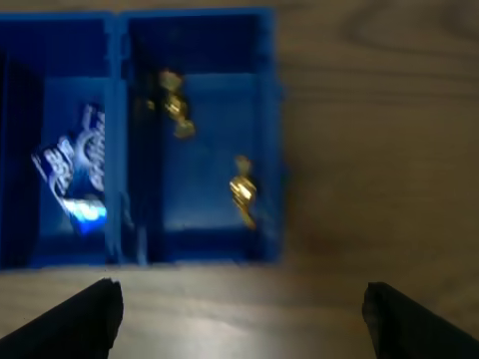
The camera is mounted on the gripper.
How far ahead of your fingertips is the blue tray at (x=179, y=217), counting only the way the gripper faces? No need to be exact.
Close to 150 mm.

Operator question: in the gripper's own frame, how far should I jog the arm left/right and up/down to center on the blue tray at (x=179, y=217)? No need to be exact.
The in-plane displacement from the gripper axis to the blue tray at (x=179, y=217) amounts to 59 mm to the left and 80 mm down.

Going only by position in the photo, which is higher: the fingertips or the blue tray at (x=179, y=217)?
The blue tray at (x=179, y=217) is higher in the photo.

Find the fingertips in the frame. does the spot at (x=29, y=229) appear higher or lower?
In the frame, the spot at (x=29, y=229) appears higher than the fingertips.

